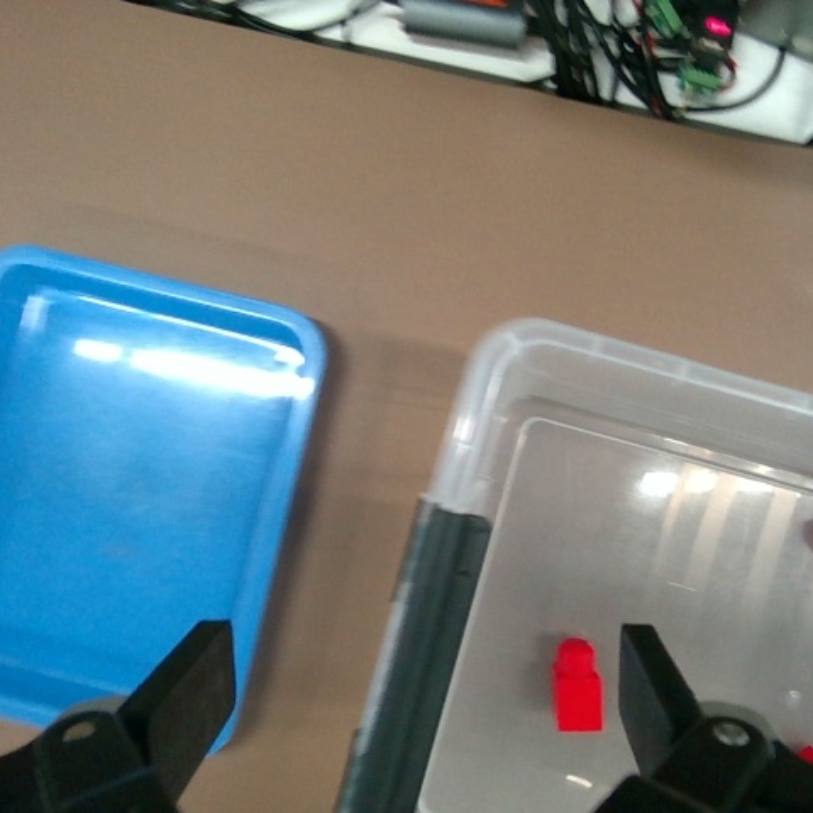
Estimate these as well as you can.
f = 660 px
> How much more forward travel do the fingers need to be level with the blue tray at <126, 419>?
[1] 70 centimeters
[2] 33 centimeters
2
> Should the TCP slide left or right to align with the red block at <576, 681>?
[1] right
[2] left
1
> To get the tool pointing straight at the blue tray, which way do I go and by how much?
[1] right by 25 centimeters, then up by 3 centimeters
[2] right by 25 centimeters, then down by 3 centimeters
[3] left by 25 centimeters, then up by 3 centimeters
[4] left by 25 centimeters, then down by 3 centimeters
3
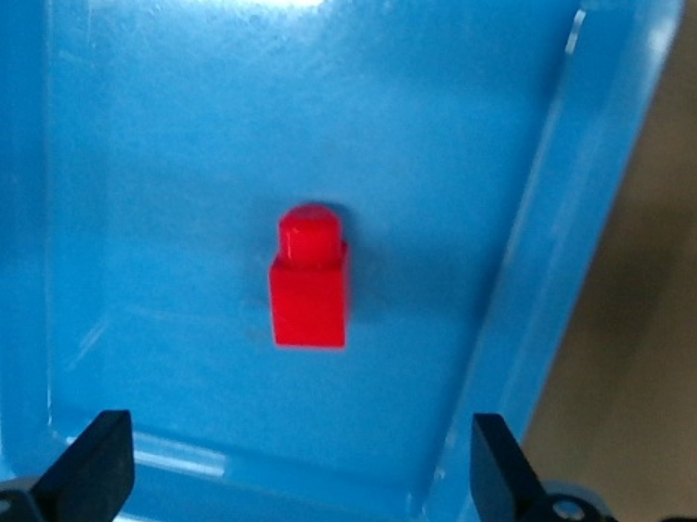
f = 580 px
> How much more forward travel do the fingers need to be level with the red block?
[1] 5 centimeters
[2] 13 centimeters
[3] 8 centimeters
3
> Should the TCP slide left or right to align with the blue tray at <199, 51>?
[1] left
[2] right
1
